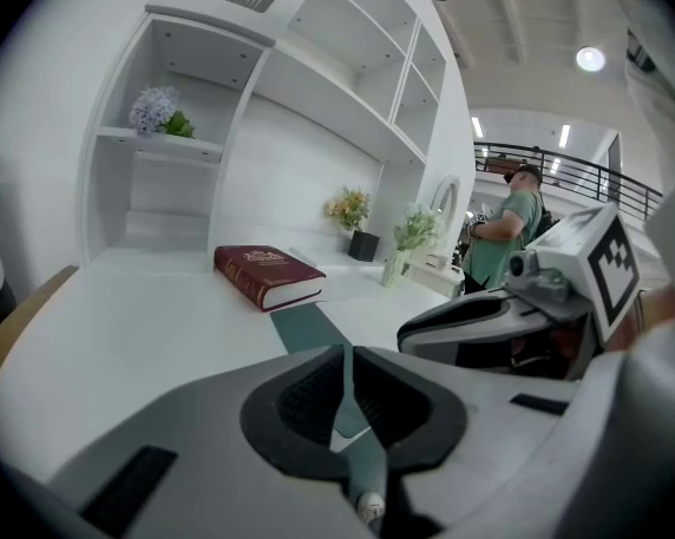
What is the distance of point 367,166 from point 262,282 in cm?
76.5

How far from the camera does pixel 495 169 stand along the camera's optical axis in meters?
2.855

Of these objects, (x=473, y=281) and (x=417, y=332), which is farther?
(x=473, y=281)

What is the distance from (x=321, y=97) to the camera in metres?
0.387

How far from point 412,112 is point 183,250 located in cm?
108.7

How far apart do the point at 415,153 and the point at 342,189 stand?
347mm

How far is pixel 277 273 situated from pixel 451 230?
6.465ft

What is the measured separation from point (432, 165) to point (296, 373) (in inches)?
59.94

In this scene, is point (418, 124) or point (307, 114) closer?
point (307, 114)

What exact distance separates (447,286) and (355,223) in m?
0.809

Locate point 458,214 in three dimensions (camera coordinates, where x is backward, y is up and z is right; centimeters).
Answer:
(-175.0, 63.6, 139.8)

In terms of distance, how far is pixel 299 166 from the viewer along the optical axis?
604 mm

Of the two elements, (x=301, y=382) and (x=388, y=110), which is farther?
(x=388, y=110)

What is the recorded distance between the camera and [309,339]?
0.259 m

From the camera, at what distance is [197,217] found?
0.464 m

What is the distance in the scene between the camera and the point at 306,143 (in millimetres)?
577

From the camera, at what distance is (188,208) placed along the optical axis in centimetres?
43.7

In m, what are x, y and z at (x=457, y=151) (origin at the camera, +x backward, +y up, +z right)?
(-1.301, 1.137, 1.146)

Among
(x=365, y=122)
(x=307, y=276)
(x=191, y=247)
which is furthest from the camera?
(x=365, y=122)

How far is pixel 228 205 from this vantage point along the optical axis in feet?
1.702

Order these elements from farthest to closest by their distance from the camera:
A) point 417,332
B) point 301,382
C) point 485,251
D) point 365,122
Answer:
point 485,251, point 365,122, point 417,332, point 301,382

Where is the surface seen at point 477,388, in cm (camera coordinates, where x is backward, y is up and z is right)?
(-4.6, -4.3, 4.8)

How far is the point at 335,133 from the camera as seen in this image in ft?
2.036
